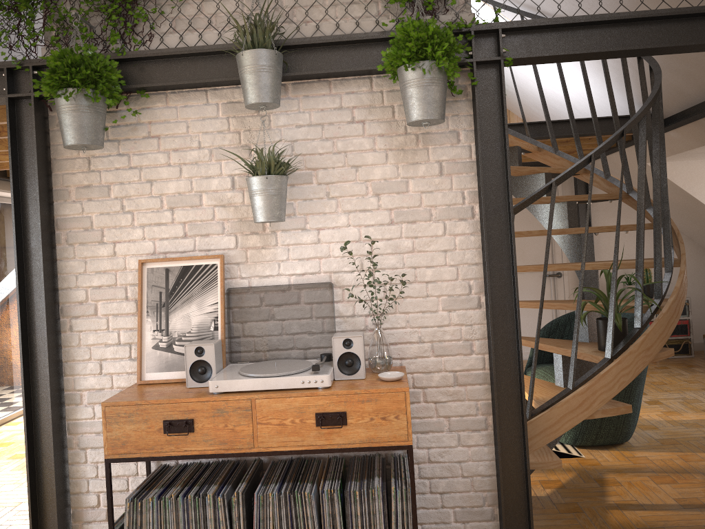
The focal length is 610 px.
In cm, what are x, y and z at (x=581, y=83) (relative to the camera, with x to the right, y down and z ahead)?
(209, -142, 556)

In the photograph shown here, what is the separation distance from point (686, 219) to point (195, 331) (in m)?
6.13

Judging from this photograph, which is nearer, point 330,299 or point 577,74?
point 330,299

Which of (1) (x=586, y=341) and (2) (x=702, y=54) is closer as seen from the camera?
(1) (x=586, y=341)

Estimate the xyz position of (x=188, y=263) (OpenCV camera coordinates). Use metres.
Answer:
(-0.78, 0.12, 2.91)

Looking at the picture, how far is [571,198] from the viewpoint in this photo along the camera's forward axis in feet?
13.9

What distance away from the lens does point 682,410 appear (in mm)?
5068

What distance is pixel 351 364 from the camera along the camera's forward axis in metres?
2.65

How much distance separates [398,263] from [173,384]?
1.17 metres

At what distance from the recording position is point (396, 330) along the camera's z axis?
290cm

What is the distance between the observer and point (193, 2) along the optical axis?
296 centimetres

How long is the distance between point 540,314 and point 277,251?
4.37 feet

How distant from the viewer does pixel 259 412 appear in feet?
8.11

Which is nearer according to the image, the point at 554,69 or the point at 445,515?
the point at 445,515

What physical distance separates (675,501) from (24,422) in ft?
11.4

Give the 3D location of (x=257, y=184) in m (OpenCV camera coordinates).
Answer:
(-0.42, -0.24, 2.68)

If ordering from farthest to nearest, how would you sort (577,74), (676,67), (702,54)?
1. (577,74)
2. (676,67)
3. (702,54)

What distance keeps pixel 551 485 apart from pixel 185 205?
274 cm

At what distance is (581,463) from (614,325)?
1305 millimetres

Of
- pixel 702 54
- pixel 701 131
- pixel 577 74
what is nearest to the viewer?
pixel 702 54

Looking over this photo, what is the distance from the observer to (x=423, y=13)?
2.91m

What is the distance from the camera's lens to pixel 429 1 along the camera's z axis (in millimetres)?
2782

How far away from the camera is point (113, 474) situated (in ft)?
9.74
